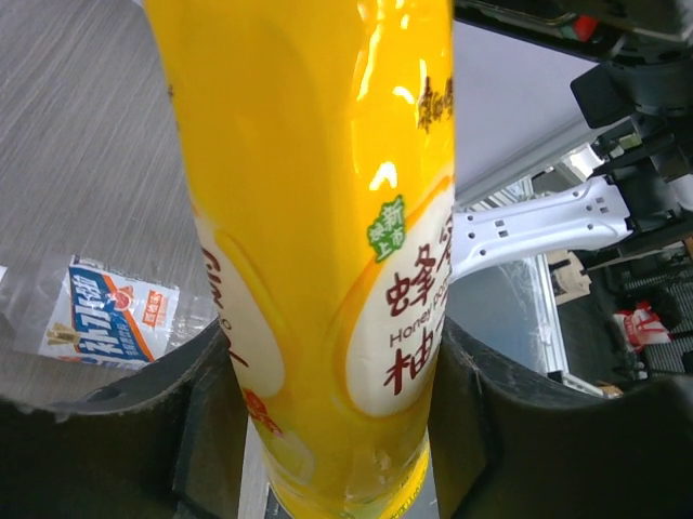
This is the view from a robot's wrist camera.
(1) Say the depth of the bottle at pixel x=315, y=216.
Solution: The depth of the bottle at pixel x=315, y=216 is 6.4 centimeters.
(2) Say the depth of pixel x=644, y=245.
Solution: The depth of pixel x=644, y=245 is 39.2 centimeters.
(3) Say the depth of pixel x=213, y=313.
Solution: The depth of pixel x=213, y=313 is 38.8 centimeters.
